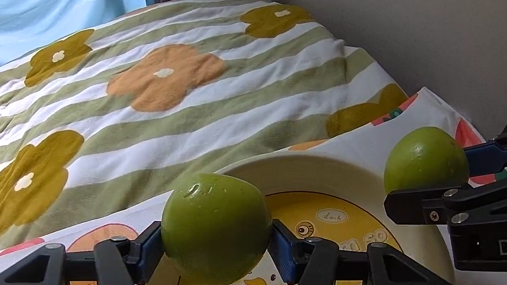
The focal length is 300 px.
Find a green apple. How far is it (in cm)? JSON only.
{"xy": [216, 228], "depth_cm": 12.0}
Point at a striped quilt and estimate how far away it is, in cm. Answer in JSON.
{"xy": [150, 90], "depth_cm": 66.3}
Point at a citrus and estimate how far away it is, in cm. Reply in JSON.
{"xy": [425, 160], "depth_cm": 12.5}
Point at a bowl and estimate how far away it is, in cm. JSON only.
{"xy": [306, 174], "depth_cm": 21.7}
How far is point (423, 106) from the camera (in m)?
0.253
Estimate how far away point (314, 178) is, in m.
0.216
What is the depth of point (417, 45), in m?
0.631
